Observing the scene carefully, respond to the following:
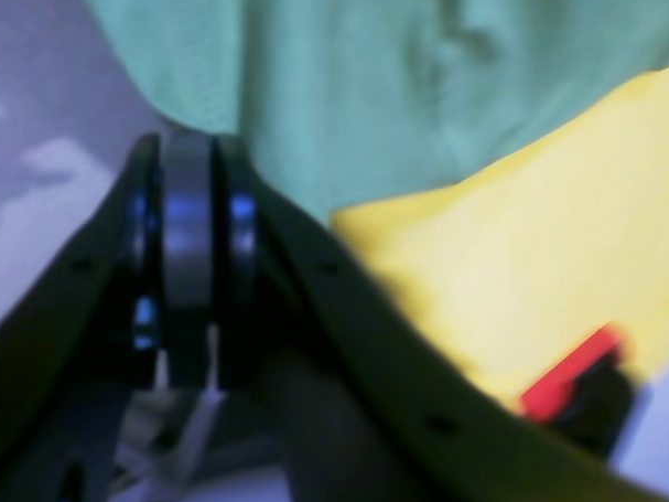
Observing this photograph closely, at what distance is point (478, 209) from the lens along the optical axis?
0.229 metres

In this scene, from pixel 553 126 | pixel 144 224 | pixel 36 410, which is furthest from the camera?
pixel 553 126

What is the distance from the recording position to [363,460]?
0.217 ft

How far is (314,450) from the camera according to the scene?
79 mm

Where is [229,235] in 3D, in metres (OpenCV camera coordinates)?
(-0.016, -0.002, 0.090)

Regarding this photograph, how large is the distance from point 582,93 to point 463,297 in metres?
0.084

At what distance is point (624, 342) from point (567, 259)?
0.088m

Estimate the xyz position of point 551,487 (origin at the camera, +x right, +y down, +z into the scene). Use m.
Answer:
(0.018, 0.020, 0.058)

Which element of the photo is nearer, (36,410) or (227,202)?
(36,410)

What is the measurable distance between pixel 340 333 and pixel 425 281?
0.166 metres

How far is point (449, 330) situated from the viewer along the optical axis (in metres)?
0.258

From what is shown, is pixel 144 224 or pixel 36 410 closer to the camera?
pixel 36 410

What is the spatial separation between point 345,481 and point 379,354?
0.048 ft

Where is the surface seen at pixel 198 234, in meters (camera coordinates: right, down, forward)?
(-0.020, -0.002, 0.089)

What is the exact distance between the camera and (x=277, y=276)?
0.086 m

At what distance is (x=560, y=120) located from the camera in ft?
0.713

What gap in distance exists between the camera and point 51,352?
2.49 inches

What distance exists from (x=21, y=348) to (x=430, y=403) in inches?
1.72

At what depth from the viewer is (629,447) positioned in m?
0.442

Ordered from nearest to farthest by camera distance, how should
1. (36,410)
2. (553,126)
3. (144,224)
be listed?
(36,410), (144,224), (553,126)

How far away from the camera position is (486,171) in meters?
0.218

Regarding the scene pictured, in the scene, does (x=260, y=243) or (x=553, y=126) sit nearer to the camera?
(x=260, y=243)
